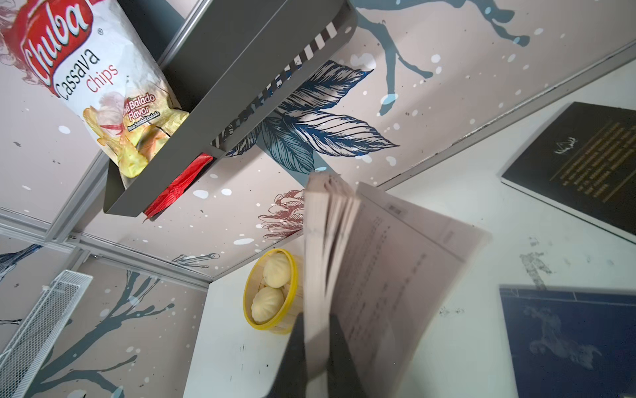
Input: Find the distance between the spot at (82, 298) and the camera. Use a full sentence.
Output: Relative to the camera, the spot at (82, 298) sits at a depth of 56.9 centimeters.
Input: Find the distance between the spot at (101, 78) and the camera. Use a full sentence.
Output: Relative to the camera, the spot at (101, 78) sits at a depth of 25.5 centimeters.
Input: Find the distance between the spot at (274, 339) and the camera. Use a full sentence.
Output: Relative to the camera, the spot at (274, 339) sits at a depth of 49.8 centimeters.
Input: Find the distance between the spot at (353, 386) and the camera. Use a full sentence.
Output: Relative to the camera, the spot at (353, 386) sits at a depth of 6.0 centimeters.
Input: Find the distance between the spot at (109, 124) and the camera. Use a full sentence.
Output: Relative to the camera, the spot at (109, 124) sits at a depth of 28.0 centimeters.
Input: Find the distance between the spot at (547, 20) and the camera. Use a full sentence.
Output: Relative to the camera, the spot at (547, 20) sits at a depth of 33.1 centimeters.
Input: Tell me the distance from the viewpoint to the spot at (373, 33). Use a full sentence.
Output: From the lens, the spot at (373, 33) is about 33.5 centimeters away.
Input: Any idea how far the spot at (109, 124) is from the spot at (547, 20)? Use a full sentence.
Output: The distance separating the spot at (109, 124) and the spot at (547, 20) is roughly 62.8 centimeters.
